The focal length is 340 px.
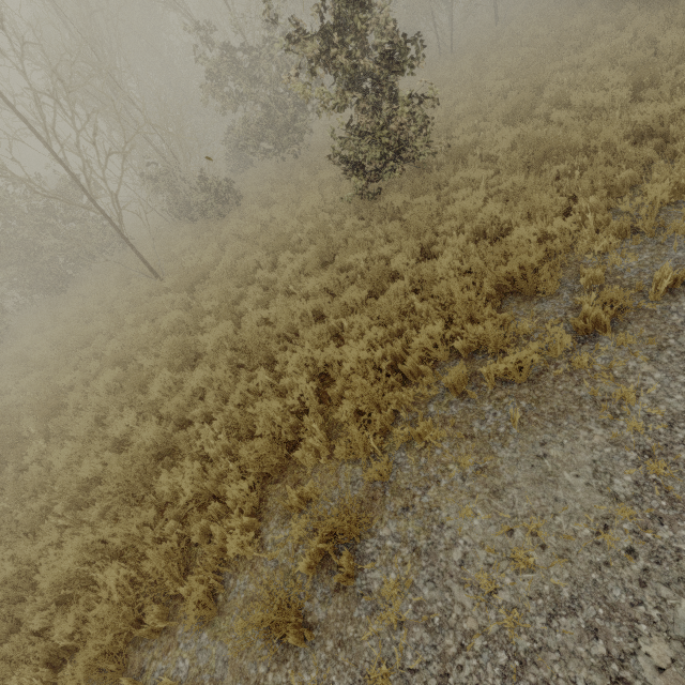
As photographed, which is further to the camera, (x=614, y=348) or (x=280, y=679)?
(x=614, y=348)

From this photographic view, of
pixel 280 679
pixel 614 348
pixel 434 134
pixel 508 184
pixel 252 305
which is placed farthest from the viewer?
pixel 434 134

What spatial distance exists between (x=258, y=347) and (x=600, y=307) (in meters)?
5.23

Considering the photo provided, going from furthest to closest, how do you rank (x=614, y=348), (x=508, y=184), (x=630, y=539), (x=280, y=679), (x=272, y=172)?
1. (x=272, y=172)
2. (x=508, y=184)
3. (x=614, y=348)
4. (x=280, y=679)
5. (x=630, y=539)

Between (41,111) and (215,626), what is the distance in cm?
1224

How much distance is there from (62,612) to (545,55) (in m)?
18.8

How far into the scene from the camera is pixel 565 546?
111 inches

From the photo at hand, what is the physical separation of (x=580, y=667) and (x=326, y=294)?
6.10 m

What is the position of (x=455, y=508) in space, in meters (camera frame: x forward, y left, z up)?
(3.35, -1.10, -1.63)

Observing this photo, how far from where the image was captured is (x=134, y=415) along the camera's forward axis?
6570mm

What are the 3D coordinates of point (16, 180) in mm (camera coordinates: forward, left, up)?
(13625, 12965, 6451)

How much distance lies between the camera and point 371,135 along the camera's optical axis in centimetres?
763

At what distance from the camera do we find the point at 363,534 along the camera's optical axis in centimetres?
353

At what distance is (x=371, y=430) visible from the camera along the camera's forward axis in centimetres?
427

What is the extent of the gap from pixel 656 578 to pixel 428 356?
295cm

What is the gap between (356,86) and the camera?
708 centimetres

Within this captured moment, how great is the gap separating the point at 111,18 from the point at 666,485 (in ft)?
68.0

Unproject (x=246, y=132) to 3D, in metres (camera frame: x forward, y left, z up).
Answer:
(14.78, 4.13, 9.08)

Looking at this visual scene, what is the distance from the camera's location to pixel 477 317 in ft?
15.3

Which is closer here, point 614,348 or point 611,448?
point 611,448

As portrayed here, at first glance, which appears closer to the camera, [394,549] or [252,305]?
[394,549]

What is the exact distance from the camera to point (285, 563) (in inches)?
144

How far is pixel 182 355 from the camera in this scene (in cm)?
759
